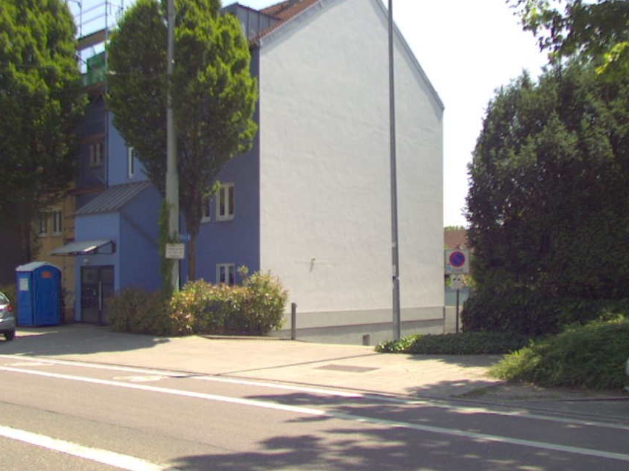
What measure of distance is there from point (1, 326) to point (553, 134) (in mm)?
15993

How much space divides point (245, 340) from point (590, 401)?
13.0m

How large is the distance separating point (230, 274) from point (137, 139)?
212 inches

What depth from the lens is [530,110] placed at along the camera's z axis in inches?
643

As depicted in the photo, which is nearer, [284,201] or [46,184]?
[284,201]

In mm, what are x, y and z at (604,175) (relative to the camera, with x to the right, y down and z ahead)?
(5790, -1155, 14899)

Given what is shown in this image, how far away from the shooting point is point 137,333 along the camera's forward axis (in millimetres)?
22013

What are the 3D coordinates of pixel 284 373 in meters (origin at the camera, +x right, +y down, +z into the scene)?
(-0.55, 2.47, 13.38)

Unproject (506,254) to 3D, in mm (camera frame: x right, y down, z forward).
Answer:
(4239, 420, 16383)

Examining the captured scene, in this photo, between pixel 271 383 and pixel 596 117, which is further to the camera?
pixel 596 117

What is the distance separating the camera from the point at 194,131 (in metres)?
20.9

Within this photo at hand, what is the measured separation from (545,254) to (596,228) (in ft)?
4.30

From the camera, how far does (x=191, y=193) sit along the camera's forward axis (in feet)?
75.4

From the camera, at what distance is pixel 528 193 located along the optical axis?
51.0 feet

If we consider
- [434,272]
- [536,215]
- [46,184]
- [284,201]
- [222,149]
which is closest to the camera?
[536,215]

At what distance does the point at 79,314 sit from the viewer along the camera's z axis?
26675 millimetres

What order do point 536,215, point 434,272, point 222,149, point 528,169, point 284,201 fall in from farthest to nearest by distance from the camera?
point 434,272 → point 284,201 → point 222,149 → point 536,215 → point 528,169

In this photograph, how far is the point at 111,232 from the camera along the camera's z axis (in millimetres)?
25499

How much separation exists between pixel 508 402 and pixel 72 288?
2538cm

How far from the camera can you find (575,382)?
11037 millimetres

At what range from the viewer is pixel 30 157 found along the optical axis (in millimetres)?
27484

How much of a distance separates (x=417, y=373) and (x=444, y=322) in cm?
2042

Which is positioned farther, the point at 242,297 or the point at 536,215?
the point at 242,297
